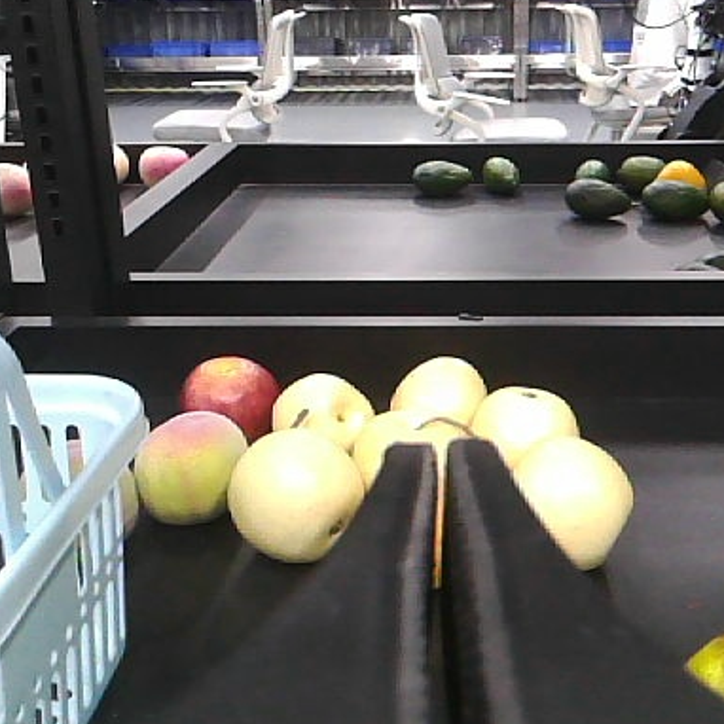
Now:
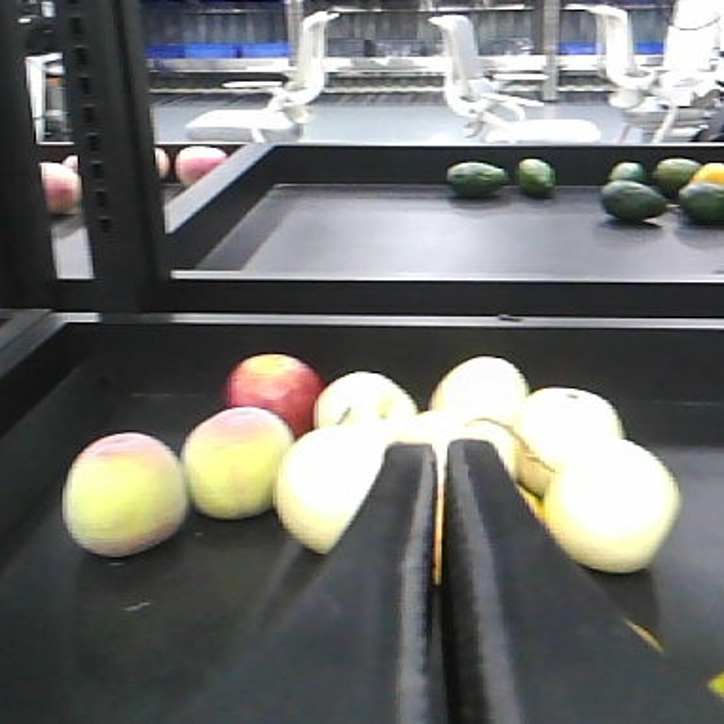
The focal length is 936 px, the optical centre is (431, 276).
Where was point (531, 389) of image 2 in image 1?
[490, 389]
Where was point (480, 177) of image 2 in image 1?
[446, 175]
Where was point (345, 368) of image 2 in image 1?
[303, 370]
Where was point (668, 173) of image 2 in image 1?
[632, 171]
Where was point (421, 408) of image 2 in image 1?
[378, 409]
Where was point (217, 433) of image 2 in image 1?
[170, 437]
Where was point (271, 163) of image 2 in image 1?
[235, 163]
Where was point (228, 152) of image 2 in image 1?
[191, 152]
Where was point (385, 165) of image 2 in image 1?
[351, 164]
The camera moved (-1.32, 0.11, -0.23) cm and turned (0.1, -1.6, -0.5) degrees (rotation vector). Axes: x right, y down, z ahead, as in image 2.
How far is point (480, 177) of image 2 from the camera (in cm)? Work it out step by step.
Match in image 1: (446, 175)
Lens distortion: small
Corrected for the turn = (446, 175) rotated by (-0.1, 1.6, 0.5) degrees = (473, 177)
Shift in x = 473 − 480 = -7 px, too small to triangulate
Depth by eye ≈ 151.0 cm
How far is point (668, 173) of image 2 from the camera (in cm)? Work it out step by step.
Match in image 1: (632, 171)
Lens distortion: small
Corrected for the turn = (632, 171) rotated by (-0.1, 1.6, 0.5) degrees = (660, 174)
Shift in x = 660 − 668 = -8 px, too small to triangulate
Depth by eye ≈ 149.6 cm
